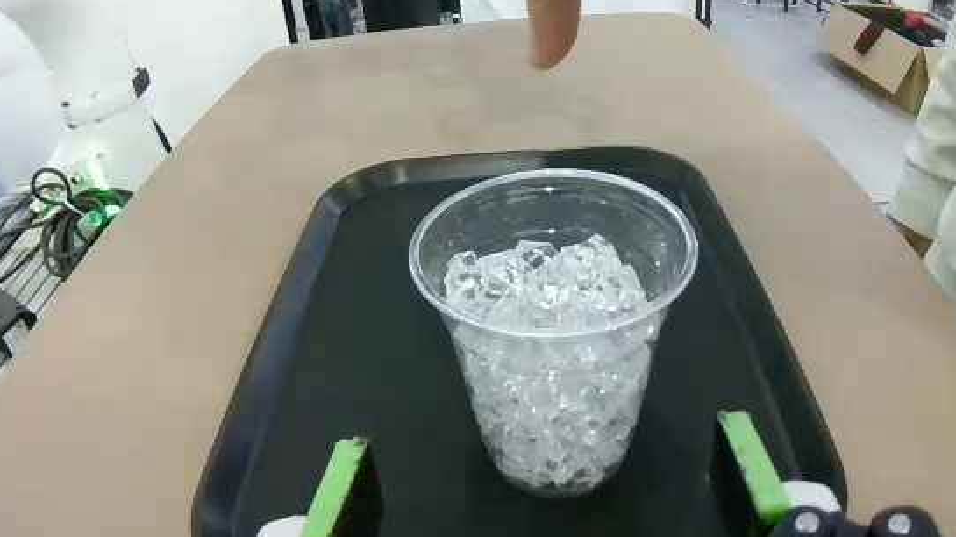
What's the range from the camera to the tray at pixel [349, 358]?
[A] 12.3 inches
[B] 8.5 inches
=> A
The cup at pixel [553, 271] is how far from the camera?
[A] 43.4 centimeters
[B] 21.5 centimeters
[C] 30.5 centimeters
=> B
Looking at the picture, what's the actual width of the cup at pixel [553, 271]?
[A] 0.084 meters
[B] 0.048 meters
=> A
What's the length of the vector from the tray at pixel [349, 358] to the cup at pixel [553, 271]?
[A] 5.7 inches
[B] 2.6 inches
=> A
